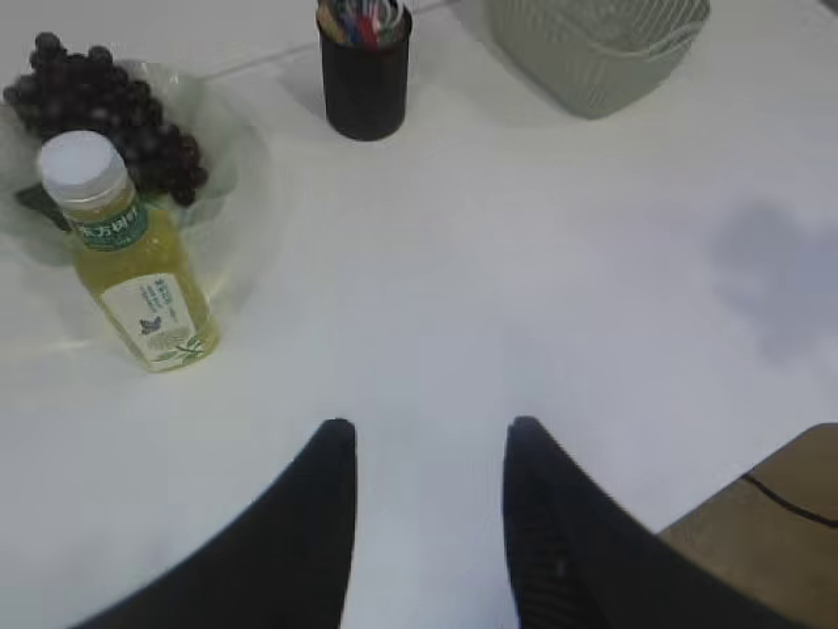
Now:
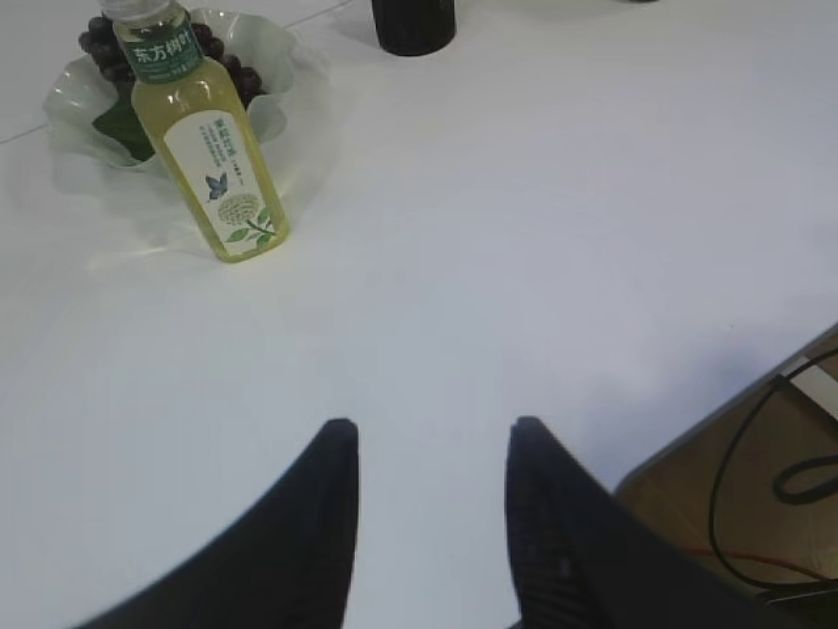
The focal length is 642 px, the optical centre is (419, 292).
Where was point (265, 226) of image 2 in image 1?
[194, 347]
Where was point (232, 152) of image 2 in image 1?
[169, 301]
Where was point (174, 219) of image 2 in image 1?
[99, 308]
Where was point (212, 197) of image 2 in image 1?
[144, 332]
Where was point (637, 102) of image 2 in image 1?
[564, 239]
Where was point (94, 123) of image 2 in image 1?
[16, 196]
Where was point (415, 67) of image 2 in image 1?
[364, 152]
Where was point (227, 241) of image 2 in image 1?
[153, 361]
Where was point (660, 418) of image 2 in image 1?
hidden
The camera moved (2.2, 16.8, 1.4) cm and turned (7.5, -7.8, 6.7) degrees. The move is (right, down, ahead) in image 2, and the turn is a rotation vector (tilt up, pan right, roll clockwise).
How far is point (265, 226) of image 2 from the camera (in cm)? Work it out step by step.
Same point in image 1: (194, 347)
Lens distortion: small
With the camera's turn undone = (194, 347) rotated by (-7.5, 7.8, -6.7) degrees = (297, 450)
Parallax in y = 450 - 226 = 224 px
Pixels from centre = 450 - 292 = 158 px
Depth = (focal length * move down - pixels from centre * move ahead) / parallax = (642 * 16.8 - 158 * 1.4) / 224 = (10785.6 - 221.2) / 224 = 10564.4 / 224 = 47.2 cm
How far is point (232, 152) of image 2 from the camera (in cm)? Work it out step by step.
Same point in image 1: (169, 301)
Lens distortion: small
With the camera's turn undone = (169, 301) rotated by (-7.5, 7.8, -6.7) degrees = (270, 407)
Parallax in y = 407 - 152 = 255 px
Pixels from centre = 407 - 292 = 115 px
Depth = (focal length * move down - pixels from centre * move ahead) / parallax = (642 * 16.8 - 115 * 1.4) / 255 = (10785.6 - 161) / 255 = 10624.6 / 255 = 41.7 cm
